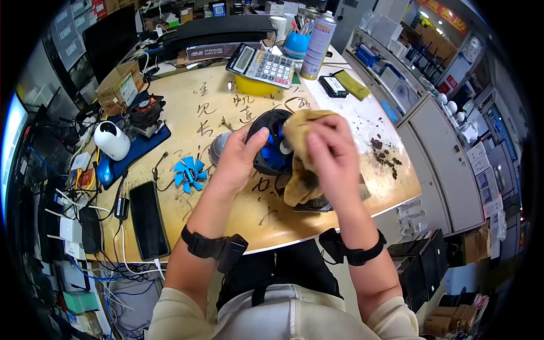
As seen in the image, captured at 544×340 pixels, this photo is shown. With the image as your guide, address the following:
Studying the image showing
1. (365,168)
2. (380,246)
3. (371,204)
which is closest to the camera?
(380,246)

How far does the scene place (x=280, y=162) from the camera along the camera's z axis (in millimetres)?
266

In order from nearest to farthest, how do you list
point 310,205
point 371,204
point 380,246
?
1. point 380,246
2. point 310,205
3. point 371,204

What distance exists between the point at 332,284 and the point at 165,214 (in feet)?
1.71

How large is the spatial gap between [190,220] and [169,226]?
114 mm

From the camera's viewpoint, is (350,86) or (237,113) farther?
(350,86)

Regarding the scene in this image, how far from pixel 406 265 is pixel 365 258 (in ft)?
2.63

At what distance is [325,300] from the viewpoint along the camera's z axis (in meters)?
0.35

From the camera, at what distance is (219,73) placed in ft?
1.62

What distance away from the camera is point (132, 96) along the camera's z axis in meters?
0.40

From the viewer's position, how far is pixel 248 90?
18.06 inches

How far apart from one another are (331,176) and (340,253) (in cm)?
14.9

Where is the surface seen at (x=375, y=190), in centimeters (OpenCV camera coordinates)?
(27.8, 3.3, 38.8)

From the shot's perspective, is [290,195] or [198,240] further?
[290,195]

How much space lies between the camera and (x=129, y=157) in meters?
0.35

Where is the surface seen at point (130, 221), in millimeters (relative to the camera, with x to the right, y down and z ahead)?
(-302, 97, 288)

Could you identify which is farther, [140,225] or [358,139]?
[140,225]

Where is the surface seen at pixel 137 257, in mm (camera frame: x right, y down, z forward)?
(-275, 170, 262)

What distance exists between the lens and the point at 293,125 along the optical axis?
0.20m

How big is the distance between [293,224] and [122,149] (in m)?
0.45

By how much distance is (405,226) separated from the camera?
3.544 ft

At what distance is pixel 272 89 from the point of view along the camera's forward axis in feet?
1.55

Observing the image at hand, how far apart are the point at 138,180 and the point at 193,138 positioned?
0.17m
